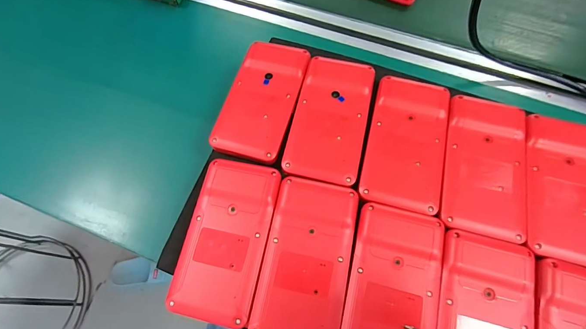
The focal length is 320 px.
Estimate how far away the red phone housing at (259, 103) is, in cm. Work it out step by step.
Endpoints: (280, 44), (238, 156)
True size ≈ 10.9 cm
Size in the image = √((280 - 238)² + (156 - 44)²) = 120 px
Depth = focal length · true size / size in the image = 320 · 10.9 / 120 = 29.1 cm
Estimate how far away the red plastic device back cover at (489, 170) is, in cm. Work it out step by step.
Endpoints: (493, 101), (482, 235)
True size ≈ 10.8 cm
Size in the image = √((493 - 482)² + (235 - 101)²) = 134 px
Depth = focal length · true size / size in the image = 320 · 10.8 / 134 = 25.8 cm
